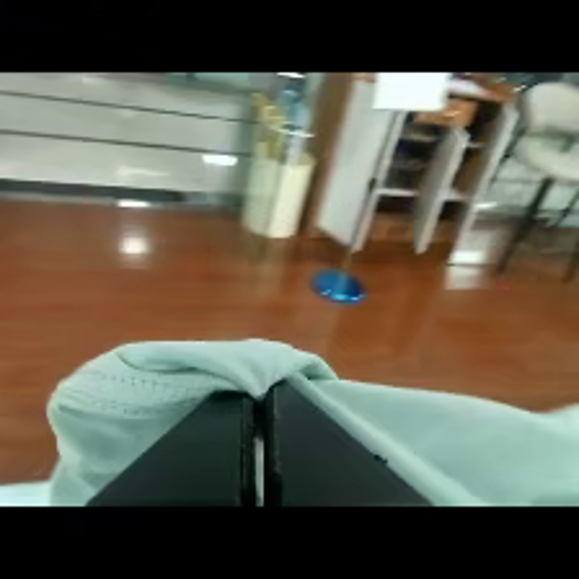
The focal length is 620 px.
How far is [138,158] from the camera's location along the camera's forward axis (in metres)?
3.372

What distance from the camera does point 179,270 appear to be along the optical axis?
2968 millimetres

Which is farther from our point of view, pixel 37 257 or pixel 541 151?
pixel 541 151

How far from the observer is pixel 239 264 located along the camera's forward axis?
10.294 ft

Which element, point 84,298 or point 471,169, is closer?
point 84,298

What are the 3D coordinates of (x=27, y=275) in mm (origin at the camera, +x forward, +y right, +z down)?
(2662, -1041, -104)

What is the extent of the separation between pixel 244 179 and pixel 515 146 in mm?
1694

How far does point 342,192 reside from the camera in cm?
320.1

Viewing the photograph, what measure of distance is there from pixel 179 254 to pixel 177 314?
0.519m

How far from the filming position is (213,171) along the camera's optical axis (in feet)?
11.659

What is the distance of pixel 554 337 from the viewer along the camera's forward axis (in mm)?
3311

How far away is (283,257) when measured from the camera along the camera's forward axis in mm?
3296

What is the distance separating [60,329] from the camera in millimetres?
2402

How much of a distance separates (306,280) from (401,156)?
98.3 cm

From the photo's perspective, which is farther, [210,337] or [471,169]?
[471,169]

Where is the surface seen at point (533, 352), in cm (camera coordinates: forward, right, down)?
(311.0, 132.2, 26.8)

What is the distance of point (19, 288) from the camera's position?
257.2 cm

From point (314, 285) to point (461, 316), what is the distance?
2.623 ft

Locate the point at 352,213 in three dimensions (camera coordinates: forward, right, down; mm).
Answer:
(3171, 423, -441)

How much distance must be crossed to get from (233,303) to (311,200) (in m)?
0.907

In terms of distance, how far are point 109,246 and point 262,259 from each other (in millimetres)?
771
